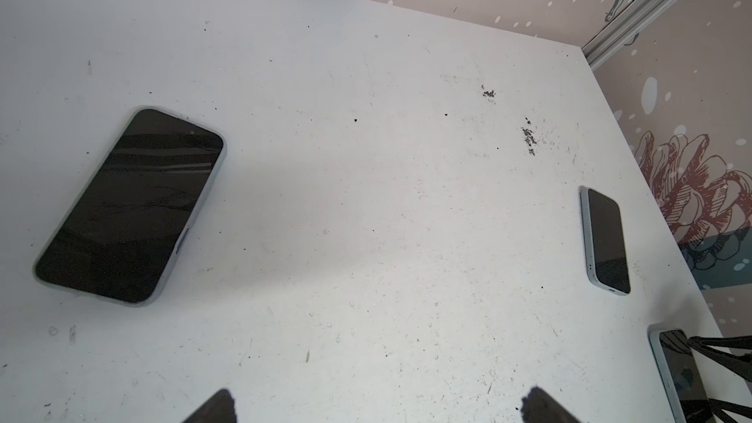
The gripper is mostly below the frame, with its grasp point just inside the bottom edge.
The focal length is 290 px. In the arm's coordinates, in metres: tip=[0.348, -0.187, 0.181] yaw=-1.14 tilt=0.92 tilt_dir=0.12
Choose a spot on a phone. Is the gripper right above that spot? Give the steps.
Phone: pixel (109, 255)
Spot straight below the gripper: (297, 382)
Error right in the image: about -0.141 m
Error up in the image: about 0.081 m
Image right, in the arm's axes = (cos(yaw), sin(yaw)) = (cos(-1.14), sin(-1.14)) = (0.418, -0.909)
Image up, in the arm's axes = (-sin(yaw), cos(yaw)) = (0.909, 0.418)
Move = error right * image right + error up * image up = -0.141 * (0.418, -0.909) + 0.081 * (0.909, 0.418) = (0.015, 0.162) m
Target = tip + move = (0.348, -0.187) + (0.015, 0.162) = (0.363, -0.025) m
Length of the move = sqrt(0.015^2 + 0.162^2) = 0.163 m
Lined up (within 0.02 m)? 0.163 >= 0.02, so no
